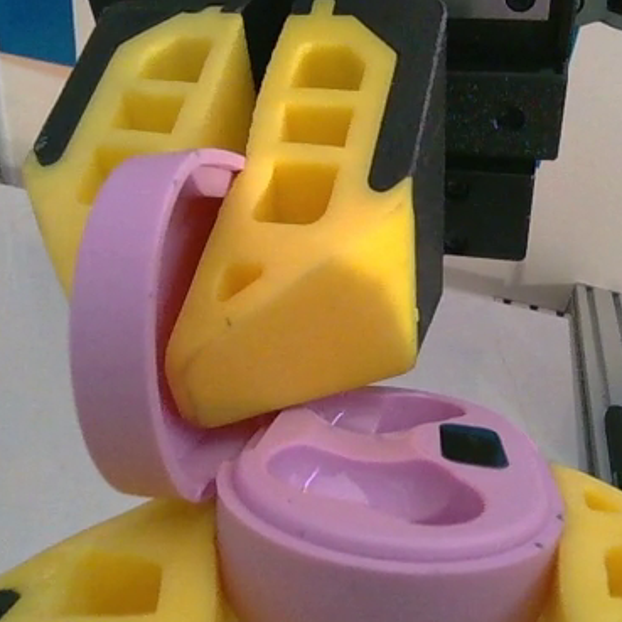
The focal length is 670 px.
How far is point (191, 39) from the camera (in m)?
0.107
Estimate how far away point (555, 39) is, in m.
0.129
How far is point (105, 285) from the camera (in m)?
0.067
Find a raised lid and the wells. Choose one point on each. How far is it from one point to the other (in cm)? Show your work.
Raised lid: pixel (118, 321), depth ≈ 6.7 cm
Wells: pixel (363, 472), depth ≈ 7.5 cm
Difference in the image plane ≈ 3.0 cm
Depth difference = 7.5 − 6.7 = 0.8 cm
Total distance = √(difference in the image plane² + depth difference²) = √(3.0² + 0.8²) = 3.1 cm
